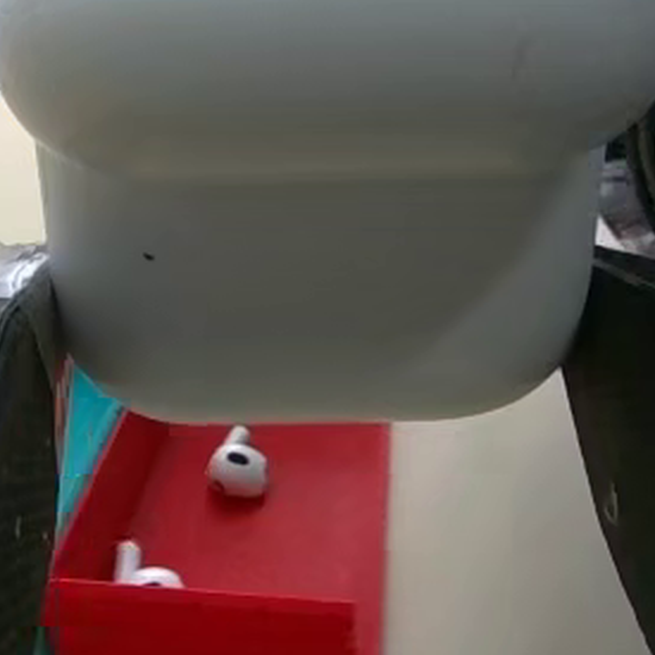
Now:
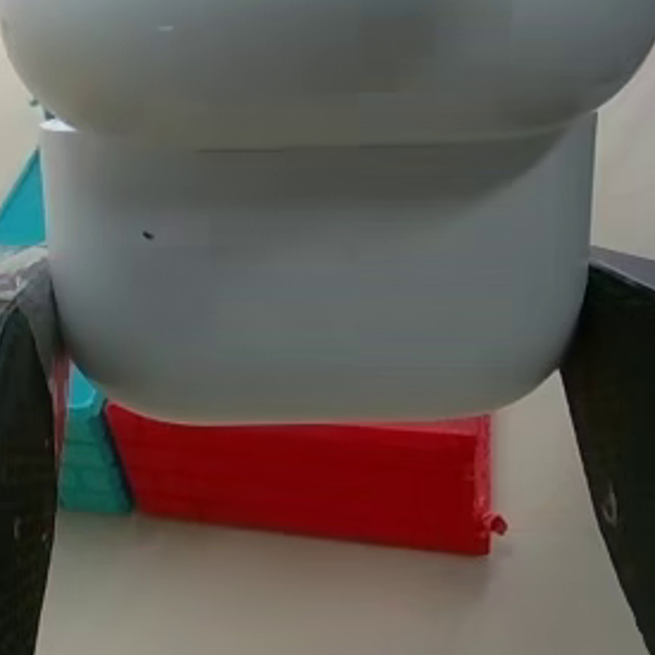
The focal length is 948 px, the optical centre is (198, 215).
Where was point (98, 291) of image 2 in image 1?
moved
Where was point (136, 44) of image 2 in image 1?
moved
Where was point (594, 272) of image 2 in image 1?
on the gripper
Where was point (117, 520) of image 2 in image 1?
out of view
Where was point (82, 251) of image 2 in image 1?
moved
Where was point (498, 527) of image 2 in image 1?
out of view
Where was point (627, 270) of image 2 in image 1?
on the gripper
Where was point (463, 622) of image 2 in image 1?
out of view
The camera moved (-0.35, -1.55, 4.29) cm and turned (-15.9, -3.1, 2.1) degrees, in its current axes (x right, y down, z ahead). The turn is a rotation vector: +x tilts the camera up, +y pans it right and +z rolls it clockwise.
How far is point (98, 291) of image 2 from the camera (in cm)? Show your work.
Match in image 1: it moved, so can't triangulate
Estimated depth ≈ 8.9 cm
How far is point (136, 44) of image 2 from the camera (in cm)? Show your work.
Match in image 1: it moved, so can't triangulate
Estimated depth ≈ 7.1 cm
